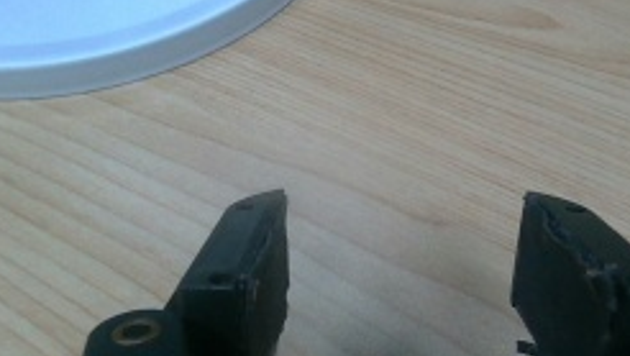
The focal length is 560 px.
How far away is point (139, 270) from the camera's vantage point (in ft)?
0.469

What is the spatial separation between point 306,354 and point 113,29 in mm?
118

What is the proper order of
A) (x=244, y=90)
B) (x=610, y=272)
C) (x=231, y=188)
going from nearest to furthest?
(x=610, y=272), (x=231, y=188), (x=244, y=90)

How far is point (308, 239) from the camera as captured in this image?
5.77 inches

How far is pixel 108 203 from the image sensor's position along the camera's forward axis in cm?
15.5

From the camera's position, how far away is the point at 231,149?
16.4 centimetres

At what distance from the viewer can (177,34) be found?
6.97 inches

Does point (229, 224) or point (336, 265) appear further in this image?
point (336, 265)

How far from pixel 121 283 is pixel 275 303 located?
67 mm

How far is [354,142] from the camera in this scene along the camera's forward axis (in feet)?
0.541

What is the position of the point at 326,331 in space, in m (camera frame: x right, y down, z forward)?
(0.003, 0.037, 0.132)

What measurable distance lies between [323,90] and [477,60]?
52 mm

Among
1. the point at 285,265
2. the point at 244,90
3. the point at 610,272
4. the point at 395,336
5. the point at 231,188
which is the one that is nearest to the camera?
the point at 610,272

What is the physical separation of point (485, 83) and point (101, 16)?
0.124 metres

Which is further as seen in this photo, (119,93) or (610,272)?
(119,93)

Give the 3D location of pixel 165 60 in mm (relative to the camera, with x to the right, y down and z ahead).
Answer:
(-47, -37, 180)

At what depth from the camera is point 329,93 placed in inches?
6.93

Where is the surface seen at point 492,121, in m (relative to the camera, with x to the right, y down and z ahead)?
(0.054, -0.017, 0.168)

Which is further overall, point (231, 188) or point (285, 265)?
point (231, 188)

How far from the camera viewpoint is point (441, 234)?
0.146 meters

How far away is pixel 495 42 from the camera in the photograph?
0.188 meters

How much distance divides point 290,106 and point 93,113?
59mm

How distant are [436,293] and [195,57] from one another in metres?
0.107
